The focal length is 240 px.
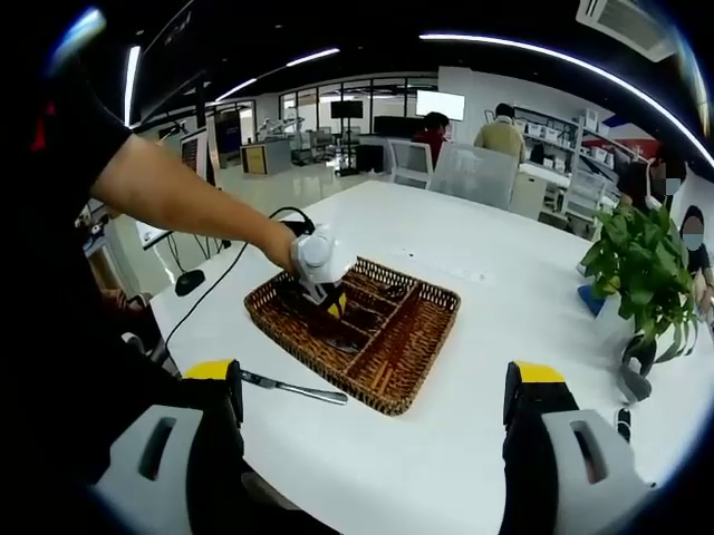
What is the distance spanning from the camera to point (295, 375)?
13.34 inches

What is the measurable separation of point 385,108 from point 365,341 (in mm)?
6231

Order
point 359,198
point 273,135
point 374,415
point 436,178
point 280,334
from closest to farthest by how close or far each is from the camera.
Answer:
point 374,415, point 280,334, point 359,198, point 436,178, point 273,135

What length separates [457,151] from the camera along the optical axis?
1.106m

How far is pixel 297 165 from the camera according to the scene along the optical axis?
535.9 cm

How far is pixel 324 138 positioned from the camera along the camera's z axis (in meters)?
5.368

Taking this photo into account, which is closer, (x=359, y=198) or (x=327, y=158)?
(x=359, y=198)

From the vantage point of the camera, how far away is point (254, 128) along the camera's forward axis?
5.479 meters

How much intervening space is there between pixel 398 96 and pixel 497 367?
6.258 metres

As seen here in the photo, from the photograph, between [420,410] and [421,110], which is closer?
[420,410]

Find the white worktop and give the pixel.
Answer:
(469, 446)

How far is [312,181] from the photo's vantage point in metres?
4.187

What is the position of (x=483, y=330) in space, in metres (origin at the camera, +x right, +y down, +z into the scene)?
(0.222, 0.139, 0.412)

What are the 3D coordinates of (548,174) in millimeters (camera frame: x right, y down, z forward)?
(2360, -1138, 2327)

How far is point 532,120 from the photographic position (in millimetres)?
3310

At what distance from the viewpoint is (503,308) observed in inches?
18.01

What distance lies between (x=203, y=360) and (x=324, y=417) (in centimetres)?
25.7

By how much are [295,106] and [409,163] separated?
203.60 inches
